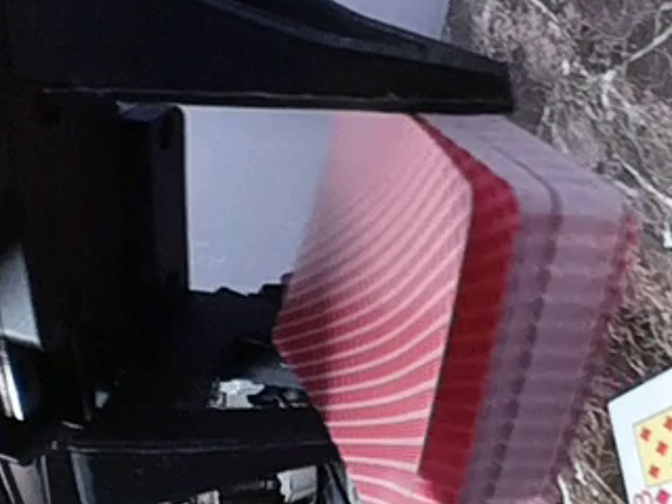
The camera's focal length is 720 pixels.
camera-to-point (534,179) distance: 3.4 inches
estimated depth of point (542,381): 3.5 inches
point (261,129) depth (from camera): 24.9 inches
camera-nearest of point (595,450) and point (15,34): Point (15,34)
